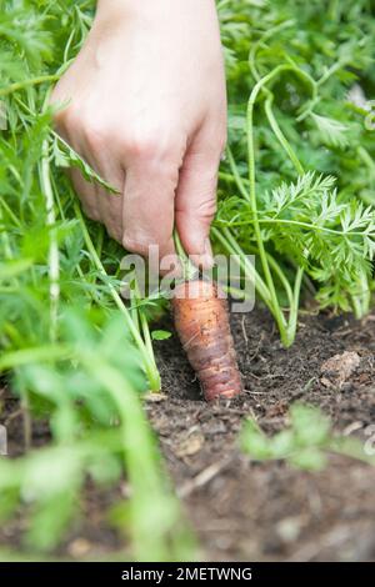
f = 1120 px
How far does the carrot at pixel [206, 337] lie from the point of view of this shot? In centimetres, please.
55.0
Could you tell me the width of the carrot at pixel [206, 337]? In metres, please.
0.024
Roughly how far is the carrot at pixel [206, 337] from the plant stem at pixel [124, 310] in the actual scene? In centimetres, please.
5.2
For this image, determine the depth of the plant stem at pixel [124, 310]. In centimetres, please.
51.7
